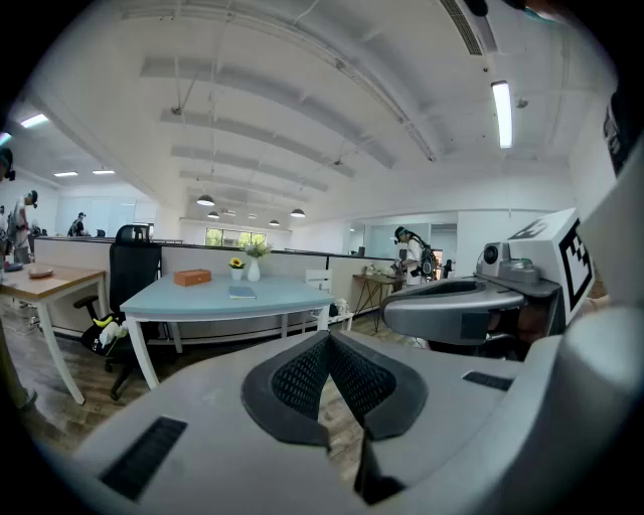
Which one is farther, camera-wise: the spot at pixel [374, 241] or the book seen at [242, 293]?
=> The spot at pixel [374, 241].
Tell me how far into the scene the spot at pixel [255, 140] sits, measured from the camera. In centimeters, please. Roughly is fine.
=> 314 centimeters.
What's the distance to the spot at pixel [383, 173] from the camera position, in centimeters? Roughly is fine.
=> 393 centimeters.
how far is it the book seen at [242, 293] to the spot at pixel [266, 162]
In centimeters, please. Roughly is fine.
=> 487 centimeters.
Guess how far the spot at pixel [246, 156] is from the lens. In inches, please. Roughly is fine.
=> 150 inches.
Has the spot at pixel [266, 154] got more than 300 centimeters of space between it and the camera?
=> Yes.
